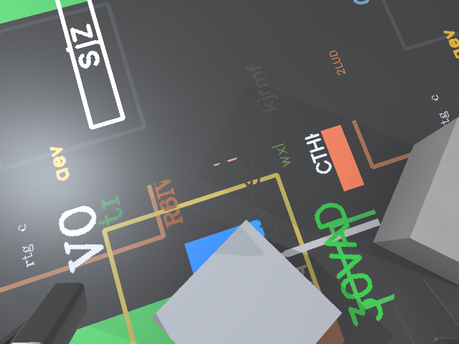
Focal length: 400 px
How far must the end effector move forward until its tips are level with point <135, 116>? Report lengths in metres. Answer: 0.115 m.
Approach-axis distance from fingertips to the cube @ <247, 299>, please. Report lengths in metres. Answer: 0.020 m.
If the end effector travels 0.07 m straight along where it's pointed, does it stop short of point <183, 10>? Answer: Yes.
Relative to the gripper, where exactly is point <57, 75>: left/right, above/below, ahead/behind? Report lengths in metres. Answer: Left by 0.107 m, up by 0.063 m and forward by 0.127 m.
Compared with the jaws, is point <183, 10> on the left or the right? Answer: Left.
